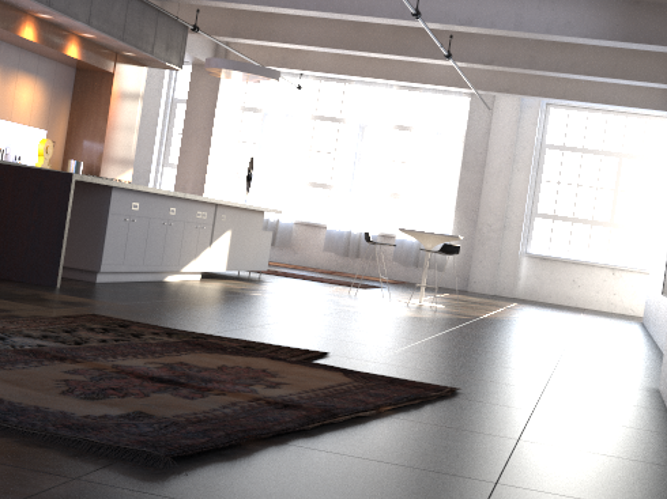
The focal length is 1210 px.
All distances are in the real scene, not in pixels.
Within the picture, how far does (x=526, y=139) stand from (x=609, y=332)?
8.06 m

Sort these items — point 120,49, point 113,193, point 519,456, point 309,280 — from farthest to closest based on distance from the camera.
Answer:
point 309,280, point 120,49, point 113,193, point 519,456

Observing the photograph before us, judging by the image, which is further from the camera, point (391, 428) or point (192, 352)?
point (192, 352)

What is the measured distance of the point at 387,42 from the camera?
1771cm

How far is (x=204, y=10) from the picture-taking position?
18.3 metres

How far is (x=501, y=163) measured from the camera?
22.8m

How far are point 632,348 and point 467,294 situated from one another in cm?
859

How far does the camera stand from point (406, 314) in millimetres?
13051

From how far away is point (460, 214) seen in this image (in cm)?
2303

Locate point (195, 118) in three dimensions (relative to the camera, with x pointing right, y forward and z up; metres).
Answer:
(-2.44, 21.25, 2.31)

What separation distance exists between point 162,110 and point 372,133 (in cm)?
434

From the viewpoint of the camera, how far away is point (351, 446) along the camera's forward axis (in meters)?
4.58

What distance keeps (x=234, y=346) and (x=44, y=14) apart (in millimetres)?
7234

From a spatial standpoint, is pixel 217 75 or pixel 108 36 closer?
pixel 108 36

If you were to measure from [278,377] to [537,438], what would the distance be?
1370 millimetres

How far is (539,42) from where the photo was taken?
17.2 m

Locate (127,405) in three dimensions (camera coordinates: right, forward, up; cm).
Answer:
(-77, 453, -59)

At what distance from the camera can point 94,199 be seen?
36.6ft

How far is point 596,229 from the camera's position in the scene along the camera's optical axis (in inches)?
896

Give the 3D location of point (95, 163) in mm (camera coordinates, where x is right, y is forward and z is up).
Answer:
(-3136, 15873, 1133)

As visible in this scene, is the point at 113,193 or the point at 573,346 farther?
the point at 573,346

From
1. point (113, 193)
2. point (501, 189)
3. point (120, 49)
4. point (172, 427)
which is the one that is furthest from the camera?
point (501, 189)

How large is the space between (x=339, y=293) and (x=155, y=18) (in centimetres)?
432
